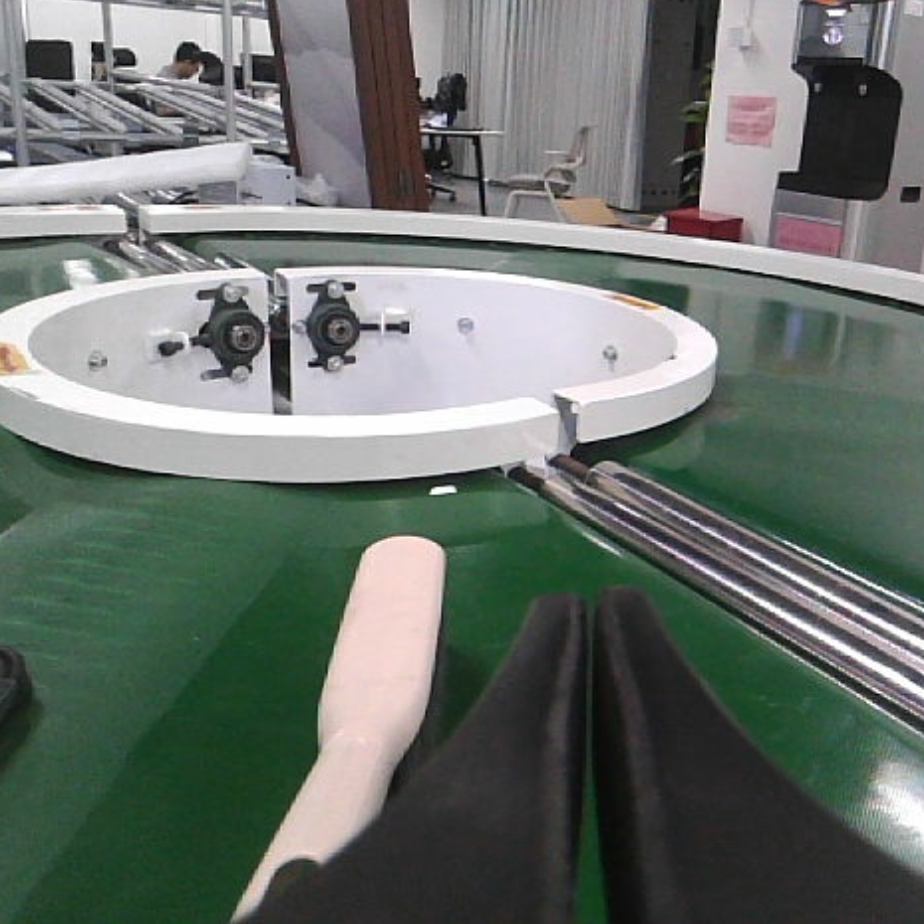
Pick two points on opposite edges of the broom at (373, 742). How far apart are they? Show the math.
True size: about 3.0 cm
Opposite edges: (319, 723), (403, 753)
Size in the image = sqrt((403 - 319)^2 + (753 - 723)^2) = 89 px
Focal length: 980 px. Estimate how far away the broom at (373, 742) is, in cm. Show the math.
Depth = focal length * true size / size in the image = 980 * 3.0 / 89 = 33.0 cm
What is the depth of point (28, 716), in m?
0.398
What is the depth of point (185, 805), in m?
0.356
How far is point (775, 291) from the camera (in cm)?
140.3
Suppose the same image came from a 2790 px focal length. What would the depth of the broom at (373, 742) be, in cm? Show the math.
Depth = focal length * true size / size in the image = 2790 * 3.0 / 89 = 94.0 cm
